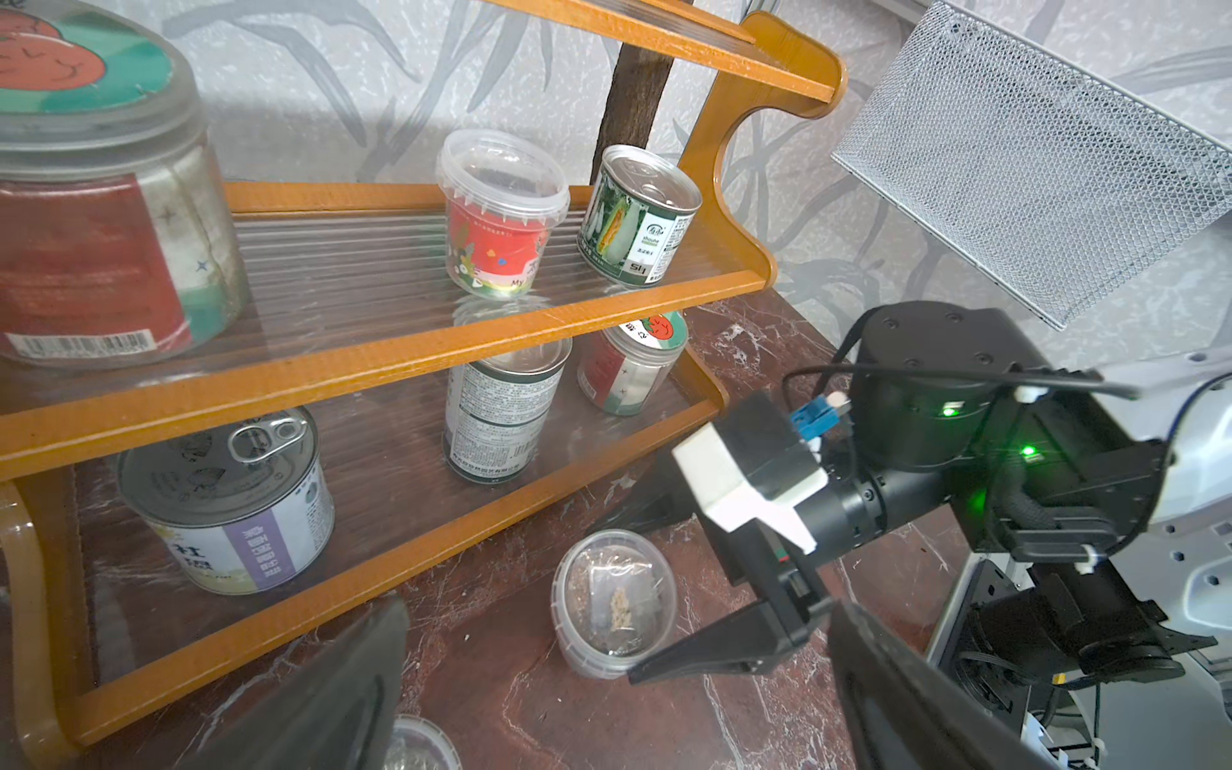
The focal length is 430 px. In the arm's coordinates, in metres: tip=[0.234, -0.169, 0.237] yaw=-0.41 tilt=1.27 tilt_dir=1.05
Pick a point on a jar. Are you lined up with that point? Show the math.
Jar: at (122, 268)
Where the gripper would land if lowered vertically: (477, 759)
Gap right in the image ≈ -0.162 m
Gap up in the image ≈ 0.095 m
Image right, in the arm's axes = (cos(yaw), sin(yaw)) = (cos(-0.41), sin(-0.41)) = (0.917, -0.399)
Image up, in the arm's axes = (-sin(yaw), cos(yaw)) = (0.399, 0.917)
Move = gap right × image right + gap up × image up = -0.162 × (0.917, -0.399) + 0.095 × (0.399, 0.917) = (-0.111, 0.152) m
New position = tip + move = (0.234, -0.169) + (-0.111, 0.152) = (0.123, -0.017) m
Distance to move = √((-0.111)² + 0.152²) = 0.188 m
Lined up (within 0.02 m)? 0.188 ≥ 0.02, so no
